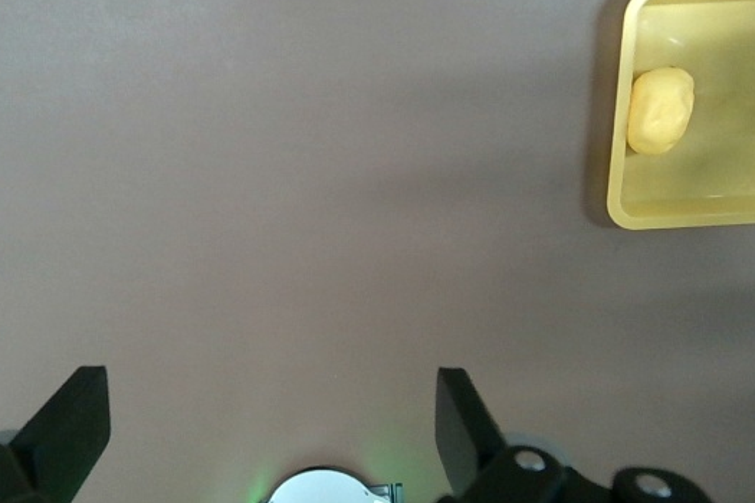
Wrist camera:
The potato at <660, 109> — how long is it (centimeters)? A rough figure will do. It's about 9 cm long.
